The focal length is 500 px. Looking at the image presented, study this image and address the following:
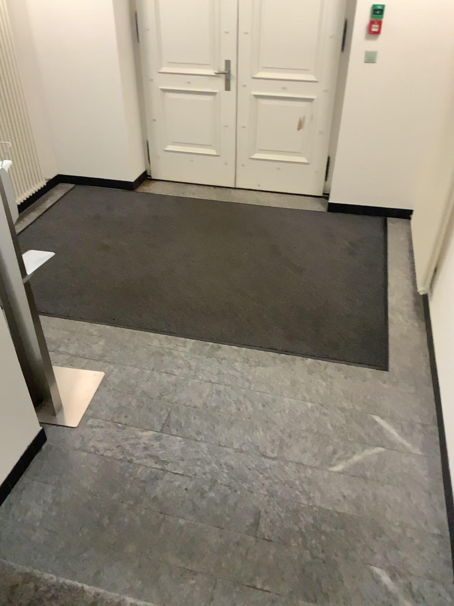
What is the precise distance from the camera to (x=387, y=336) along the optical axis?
317cm

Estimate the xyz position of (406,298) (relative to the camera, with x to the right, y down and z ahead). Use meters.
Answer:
(1.26, 0.01, 3.51)

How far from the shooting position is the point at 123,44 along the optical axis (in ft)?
13.9

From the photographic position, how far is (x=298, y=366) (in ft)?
9.74

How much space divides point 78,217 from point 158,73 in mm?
1480

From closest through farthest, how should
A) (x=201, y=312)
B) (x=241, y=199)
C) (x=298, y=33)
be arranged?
1. (x=201, y=312)
2. (x=298, y=33)
3. (x=241, y=199)

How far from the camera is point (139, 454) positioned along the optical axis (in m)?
2.45

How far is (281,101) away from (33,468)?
3506 mm

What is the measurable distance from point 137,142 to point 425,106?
2.52 m

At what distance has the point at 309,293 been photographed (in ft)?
11.7

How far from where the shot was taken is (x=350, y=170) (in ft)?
14.2

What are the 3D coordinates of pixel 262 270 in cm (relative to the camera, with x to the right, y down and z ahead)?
(28, -20, 383)

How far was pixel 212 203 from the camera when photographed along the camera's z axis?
477 cm

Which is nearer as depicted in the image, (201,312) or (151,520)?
(151,520)

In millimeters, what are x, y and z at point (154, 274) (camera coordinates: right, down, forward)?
(-539, -163, 3756)

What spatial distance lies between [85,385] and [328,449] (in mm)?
1361

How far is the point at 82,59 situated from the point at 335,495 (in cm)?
397

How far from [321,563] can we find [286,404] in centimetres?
86

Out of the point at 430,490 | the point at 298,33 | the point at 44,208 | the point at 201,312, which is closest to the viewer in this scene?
the point at 430,490

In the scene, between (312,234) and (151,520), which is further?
(312,234)

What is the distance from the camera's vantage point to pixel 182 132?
4.79 metres

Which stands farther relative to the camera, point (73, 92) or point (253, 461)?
point (73, 92)

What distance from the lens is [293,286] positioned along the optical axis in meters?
3.64
